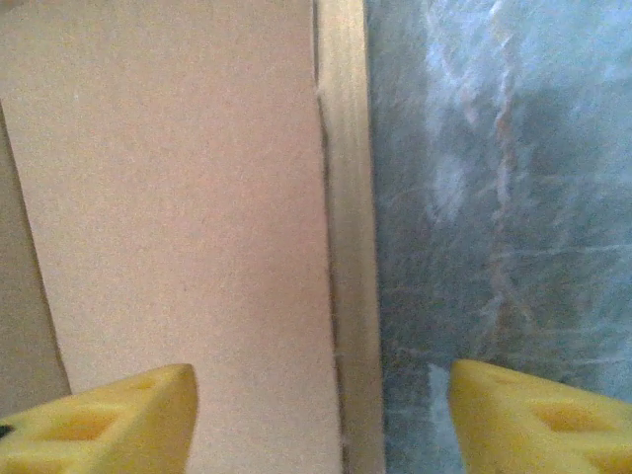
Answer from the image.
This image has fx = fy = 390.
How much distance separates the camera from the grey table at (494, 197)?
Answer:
Close to 3.2 in.
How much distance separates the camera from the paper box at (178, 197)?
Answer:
Close to 4.6 in.
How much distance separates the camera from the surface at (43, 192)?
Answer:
Close to 5.7 in.
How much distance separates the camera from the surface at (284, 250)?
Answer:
Close to 4.2 in.
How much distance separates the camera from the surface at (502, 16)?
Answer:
Close to 2.9 in.
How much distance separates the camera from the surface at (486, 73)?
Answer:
Close to 3.0 in.
